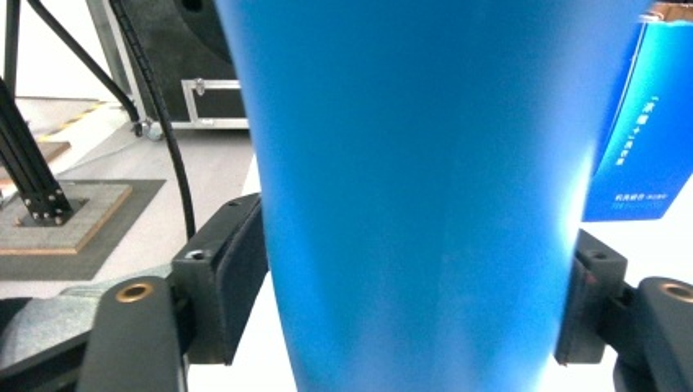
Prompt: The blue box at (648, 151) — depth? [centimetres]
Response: 27.4

